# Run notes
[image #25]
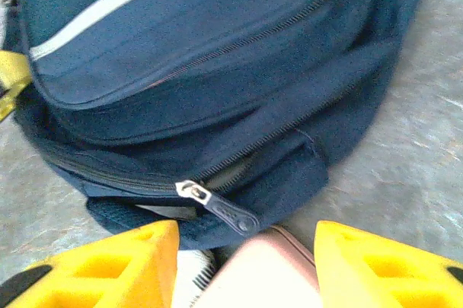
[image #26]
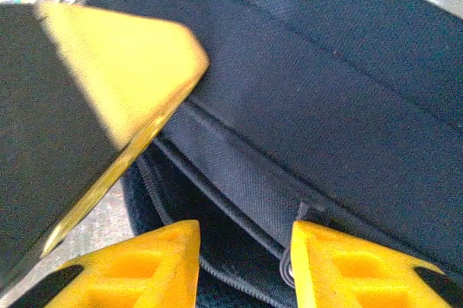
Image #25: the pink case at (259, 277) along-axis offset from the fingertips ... 4.9 cm
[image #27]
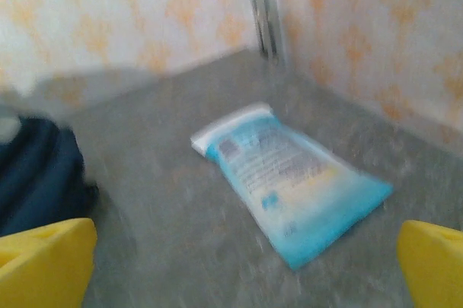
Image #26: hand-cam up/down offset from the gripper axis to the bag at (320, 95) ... up 4.3 cm
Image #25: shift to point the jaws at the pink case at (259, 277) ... right 0.7 cm, down 8.7 cm
